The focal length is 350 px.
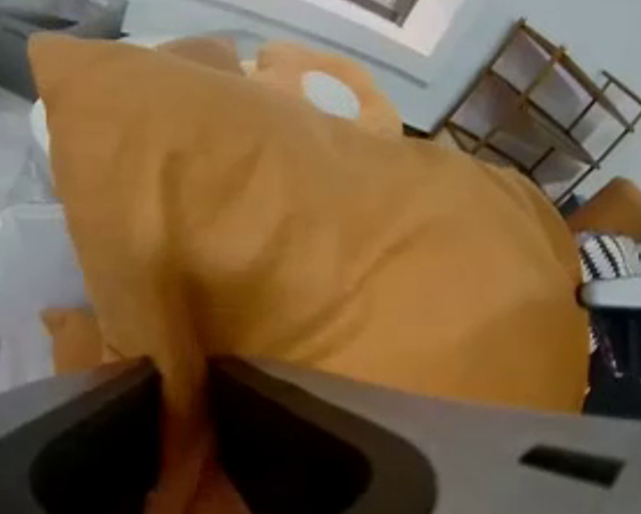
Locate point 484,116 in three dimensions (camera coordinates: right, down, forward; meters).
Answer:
(0.741, -0.566, 1.483)

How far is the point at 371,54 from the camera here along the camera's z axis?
1.125 metres

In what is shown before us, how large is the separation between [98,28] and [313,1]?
0.682 meters

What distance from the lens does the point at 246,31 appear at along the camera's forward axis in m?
0.931

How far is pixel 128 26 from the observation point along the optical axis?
78.9cm

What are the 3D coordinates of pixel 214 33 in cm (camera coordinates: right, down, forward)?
(-28.9, -68.7, 90.0)

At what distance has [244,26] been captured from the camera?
91.6 cm

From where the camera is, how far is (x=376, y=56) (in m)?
1.136

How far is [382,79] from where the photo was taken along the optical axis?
1.228m

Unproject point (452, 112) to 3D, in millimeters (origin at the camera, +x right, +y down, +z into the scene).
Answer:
(576, -572, 1431)

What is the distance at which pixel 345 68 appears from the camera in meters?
0.597

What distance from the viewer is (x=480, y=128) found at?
1532 mm

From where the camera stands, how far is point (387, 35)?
1.084 m
